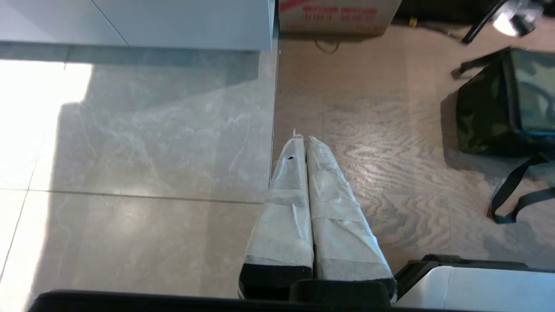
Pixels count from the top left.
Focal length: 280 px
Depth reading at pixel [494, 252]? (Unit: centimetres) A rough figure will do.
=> 65
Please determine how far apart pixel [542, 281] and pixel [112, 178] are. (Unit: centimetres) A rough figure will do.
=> 86
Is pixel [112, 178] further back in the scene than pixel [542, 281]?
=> yes
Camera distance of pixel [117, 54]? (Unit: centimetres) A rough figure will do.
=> 79
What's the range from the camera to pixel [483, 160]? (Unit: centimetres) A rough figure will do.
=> 70
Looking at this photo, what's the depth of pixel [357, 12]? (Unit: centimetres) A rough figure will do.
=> 71
